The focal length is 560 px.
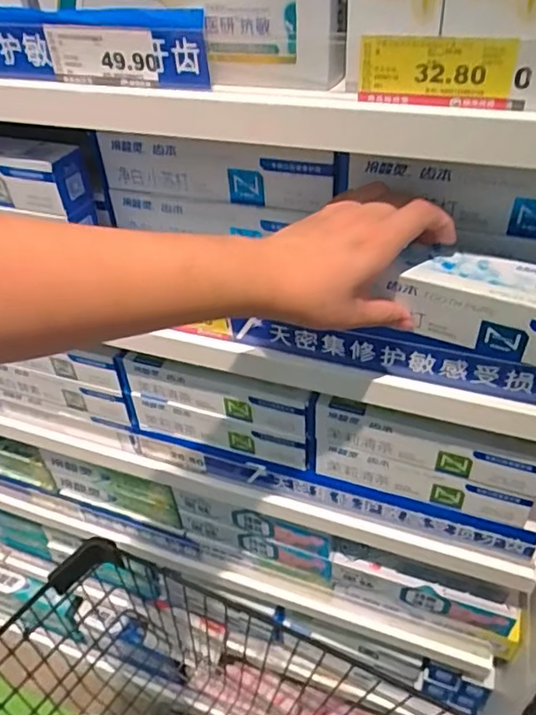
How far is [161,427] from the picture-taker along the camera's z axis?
683 mm

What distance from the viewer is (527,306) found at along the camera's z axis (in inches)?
15.07

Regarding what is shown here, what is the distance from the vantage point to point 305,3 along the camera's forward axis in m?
0.347

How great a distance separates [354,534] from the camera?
2.125 ft

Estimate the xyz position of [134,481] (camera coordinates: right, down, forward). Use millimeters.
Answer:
(-188, 176, 792)

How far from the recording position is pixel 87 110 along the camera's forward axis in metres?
0.419

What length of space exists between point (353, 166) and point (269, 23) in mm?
129

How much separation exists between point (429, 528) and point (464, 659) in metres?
0.272

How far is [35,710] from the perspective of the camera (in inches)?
31.71

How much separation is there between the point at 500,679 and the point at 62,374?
2.381ft

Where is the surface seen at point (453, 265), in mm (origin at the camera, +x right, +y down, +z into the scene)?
(137, -68, 413)

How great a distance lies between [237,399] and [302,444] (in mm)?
88

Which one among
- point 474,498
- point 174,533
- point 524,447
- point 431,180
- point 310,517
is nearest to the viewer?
point 431,180

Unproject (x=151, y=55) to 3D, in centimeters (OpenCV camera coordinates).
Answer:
(-8.2, -21.3, 39.3)

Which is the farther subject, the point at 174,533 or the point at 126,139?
the point at 174,533

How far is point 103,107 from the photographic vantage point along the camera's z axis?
414 millimetres

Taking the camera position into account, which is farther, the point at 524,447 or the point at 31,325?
the point at 524,447

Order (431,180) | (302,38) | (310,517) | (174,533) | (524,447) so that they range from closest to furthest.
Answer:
(302,38), (431,180), (524,447), (310,517), (174,533)

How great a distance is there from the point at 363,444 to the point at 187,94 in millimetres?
363

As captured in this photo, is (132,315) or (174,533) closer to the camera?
(132,315)

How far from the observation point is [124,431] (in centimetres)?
71.9

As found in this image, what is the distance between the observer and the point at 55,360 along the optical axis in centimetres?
66.8

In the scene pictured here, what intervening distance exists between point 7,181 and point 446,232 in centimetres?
39.3
